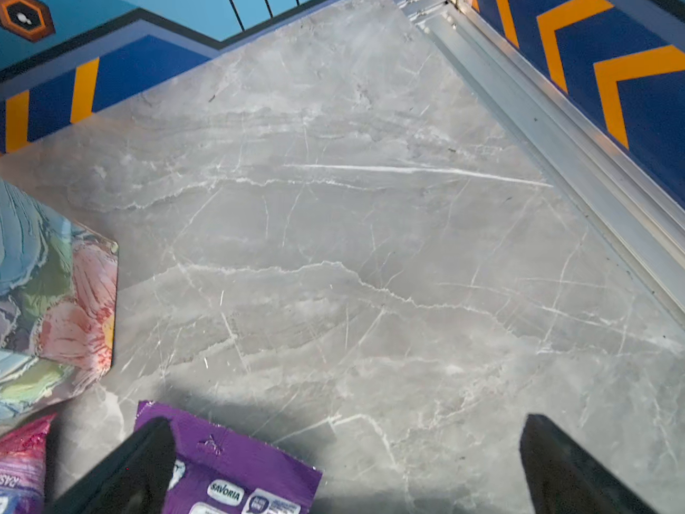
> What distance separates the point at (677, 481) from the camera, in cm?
19.8 cm
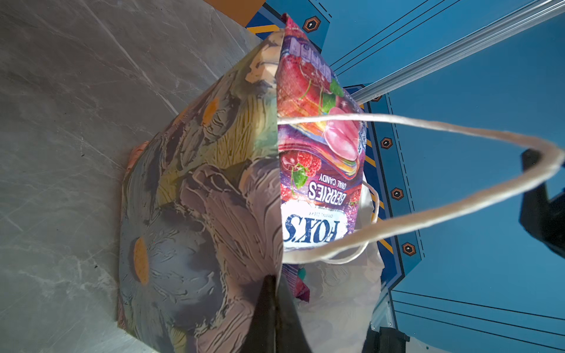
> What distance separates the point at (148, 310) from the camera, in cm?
16.1 cm
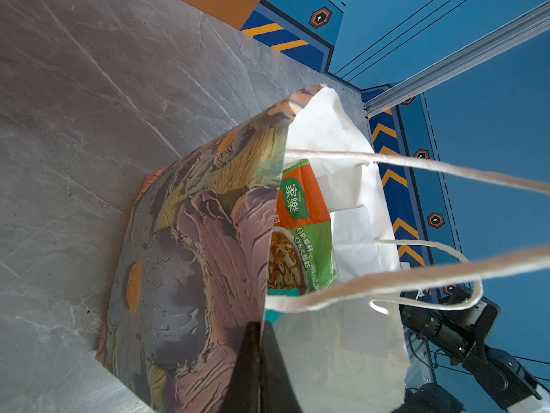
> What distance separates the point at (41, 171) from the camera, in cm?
24.0 cm
